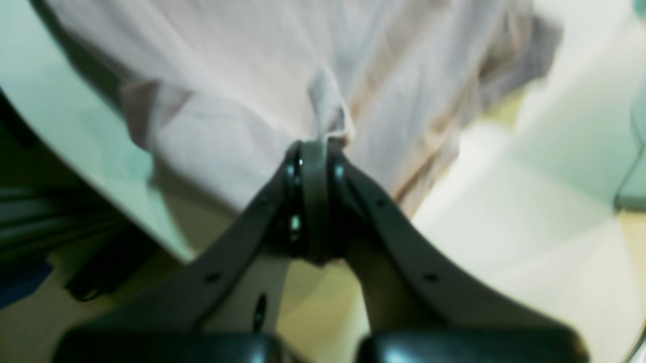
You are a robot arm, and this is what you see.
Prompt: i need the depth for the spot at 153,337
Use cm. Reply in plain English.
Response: The spot at 153,337 lies at roughly 3.8 centimetres from the camera.

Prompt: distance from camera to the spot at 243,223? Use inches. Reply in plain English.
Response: The spot at 243,223 lies at roughly 3.1 inches from the camera.

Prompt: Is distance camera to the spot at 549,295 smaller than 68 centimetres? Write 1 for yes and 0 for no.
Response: 1

